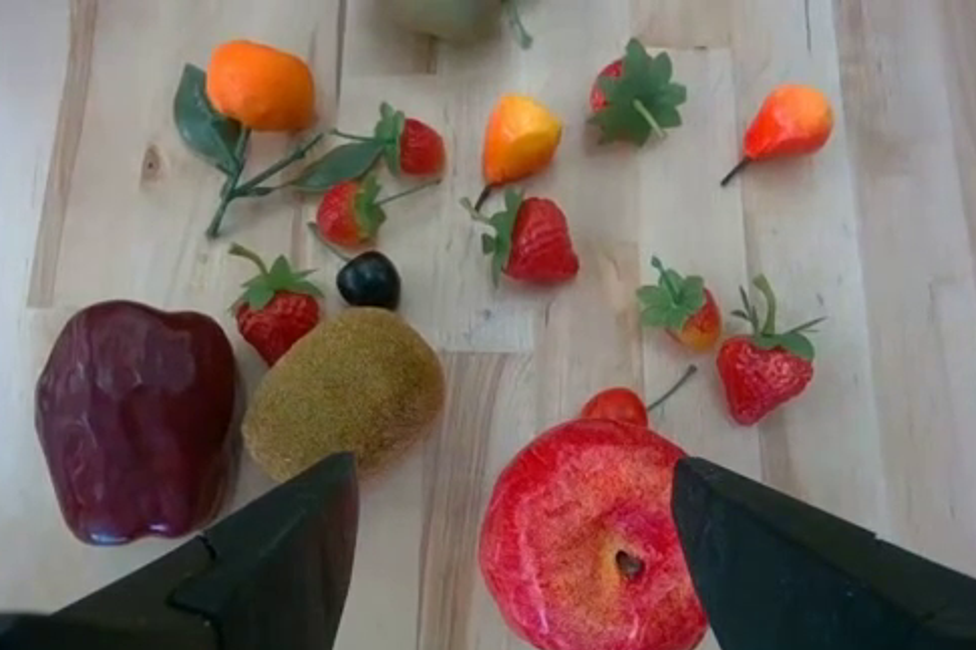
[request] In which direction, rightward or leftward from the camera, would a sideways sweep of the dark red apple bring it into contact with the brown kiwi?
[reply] rightward
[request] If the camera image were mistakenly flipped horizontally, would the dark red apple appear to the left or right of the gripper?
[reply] right
